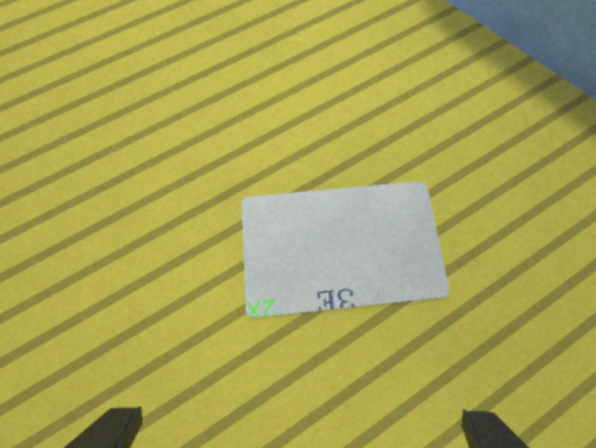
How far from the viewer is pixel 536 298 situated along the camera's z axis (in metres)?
0.208

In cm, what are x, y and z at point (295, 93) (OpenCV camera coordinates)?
(-0.1, -6.6, 24.7)

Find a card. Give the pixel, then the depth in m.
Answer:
[340,249], 0.217 m

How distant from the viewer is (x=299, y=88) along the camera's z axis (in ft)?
0.812

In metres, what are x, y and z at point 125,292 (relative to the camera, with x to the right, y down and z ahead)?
(-0.072, 0.028, 0.214)

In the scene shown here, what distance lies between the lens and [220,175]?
0.232 metres

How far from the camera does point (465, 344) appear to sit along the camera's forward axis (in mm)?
203

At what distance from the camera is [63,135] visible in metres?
0.241

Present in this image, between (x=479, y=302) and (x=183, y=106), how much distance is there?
6.55 inches

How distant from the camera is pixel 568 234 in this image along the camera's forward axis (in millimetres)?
217

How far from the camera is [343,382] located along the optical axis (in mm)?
200

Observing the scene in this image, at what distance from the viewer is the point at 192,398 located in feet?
0.655
